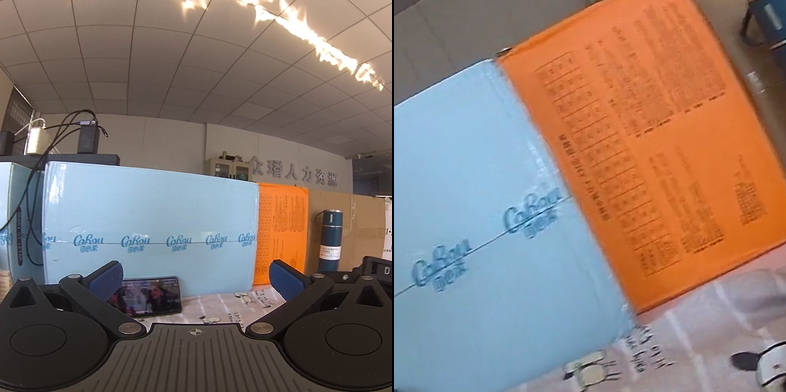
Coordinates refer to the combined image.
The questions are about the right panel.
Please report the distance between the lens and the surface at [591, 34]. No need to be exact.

Estimated at 47 cm.

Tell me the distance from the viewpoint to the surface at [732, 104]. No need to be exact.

Maybe 47 cm.

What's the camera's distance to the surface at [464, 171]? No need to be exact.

Somewhere near 41 cm.

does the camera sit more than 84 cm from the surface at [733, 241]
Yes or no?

no

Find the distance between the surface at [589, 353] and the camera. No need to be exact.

That's 43 cm.

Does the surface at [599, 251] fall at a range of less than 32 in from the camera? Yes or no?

yes

